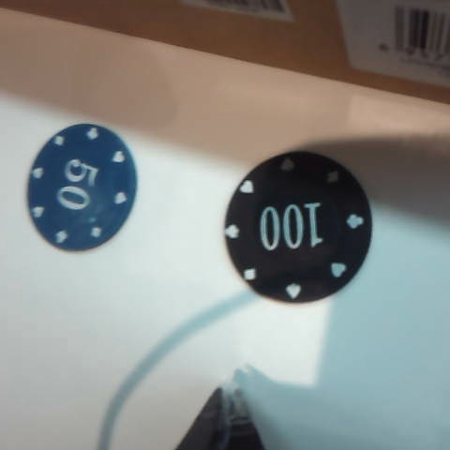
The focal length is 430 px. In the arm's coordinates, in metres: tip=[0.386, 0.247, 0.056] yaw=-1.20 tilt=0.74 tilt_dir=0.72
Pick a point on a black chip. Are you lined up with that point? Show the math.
Black chip: at (299, 226)
Going straight down, the gripper lands at: (251, 375)
Offset right in the picture ≈ 0.014 m
Offset up in the picture ≈ 0.038 m
Picture right, in the arm's axes = (cos(yaw), sin(yaw)) = (cos(-1.20), sin(-1.20)) = (0.362, -0.932)
Picture up, in the arm's axes = (-sin(yaw), cos(yaw)) = (0.932, 0.362)
Move = offset right × picture right + offset up × picture up = 0.014 × (0.362, -0.932) + 0.038 × (0.932, 0.362) = (0.040, 0.001) m
New position = tip + move = (0.386, 0.247) + (0.040, 0.001) = (0.426, 0.248) m
Length of the move = √(0.040² + 0.001²) = 0.040 m
Lined up (within 0.02 m)? 0.040 ≥ 0.02, so no
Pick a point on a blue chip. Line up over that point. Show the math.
Blue chip: at (81, 186)
Going straight down, the gripper lands at: (251, 375)
Offset right in the picture ≈ -0.055 m
Offset up in the picture ≈ 0.051 m
Picture right, in the arm's axes = (cos(yaw), sin(yaw)) = (cos(-1.20), sin(-1.20)) = (0.362, -0.932)
Picture up, in the arm's axes = (-sin(yaw), cos(yaw)) = (0.932, 0.362)
Move = offset right × picture right + offset up × picture up = -0.055 × (0.362, -0.932) + 0.051 × (0.932, 0.362) = (0.028, 0.070) m
New position = tip + move = (0.386, 0.247) + (0.028, 0.070) = (0.414, 0.317) m
Length of the move = √(0.028² + 0.070²) = 0.075 m
Lined up before the move (within 0.02 m)? 0.075 ≥ 0.02, so no
